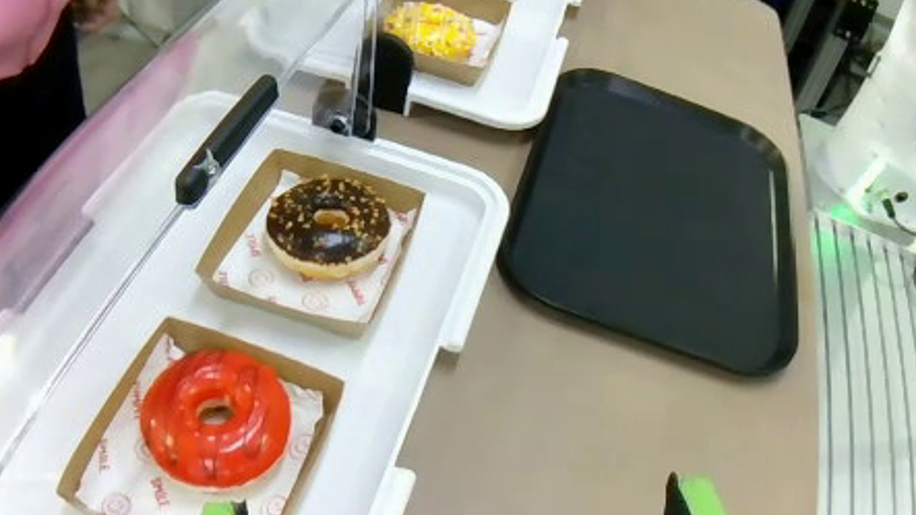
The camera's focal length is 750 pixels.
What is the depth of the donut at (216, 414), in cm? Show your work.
True size ≈ 8.9 cm
Edges: (141, 419), (288, 419)
Size in pixels = 288 - 141 = 147 px
Distance = focal length × true size / size in pixels = 750 × 8.9 / 147 = 45.4 cm
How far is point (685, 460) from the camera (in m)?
0.499
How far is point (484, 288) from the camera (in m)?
0.576
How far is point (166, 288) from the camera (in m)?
0.532
